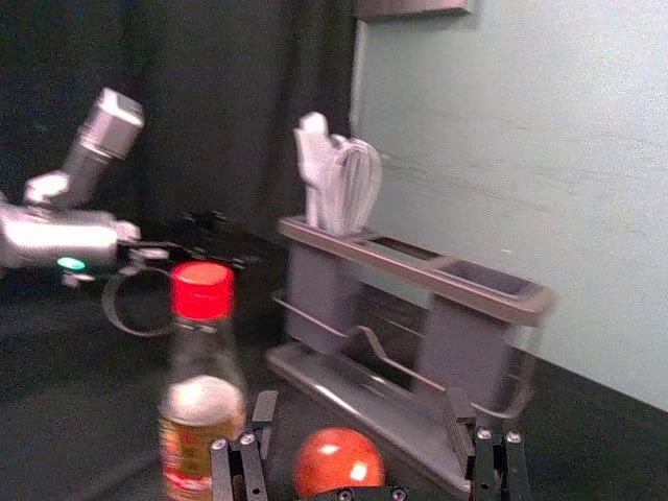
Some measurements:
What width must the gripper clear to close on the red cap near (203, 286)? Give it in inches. ~1.2 in
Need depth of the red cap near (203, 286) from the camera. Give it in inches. ~8.3 in
